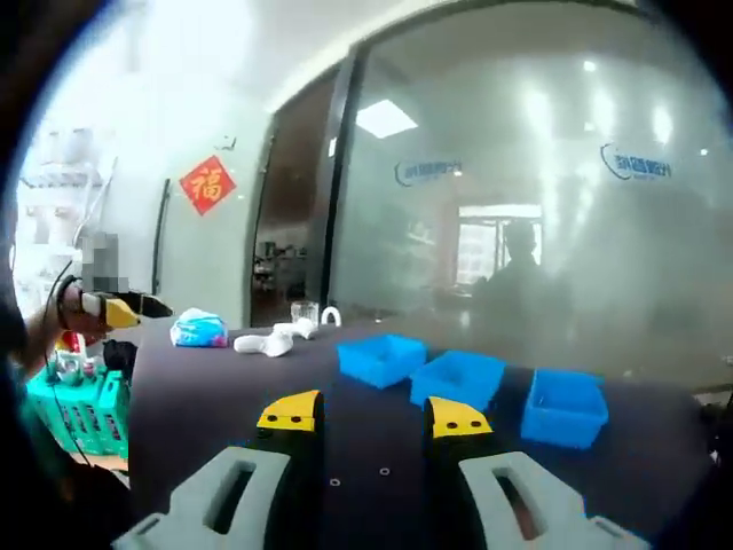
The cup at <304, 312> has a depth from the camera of 72.1 cm.
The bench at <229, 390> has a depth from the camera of 29.6 cm.
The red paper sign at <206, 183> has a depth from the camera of 127.1 cm.
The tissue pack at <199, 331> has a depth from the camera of 42.6 cm.
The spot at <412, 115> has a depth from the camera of 72.1 cm.
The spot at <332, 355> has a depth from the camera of 53.2 cm.
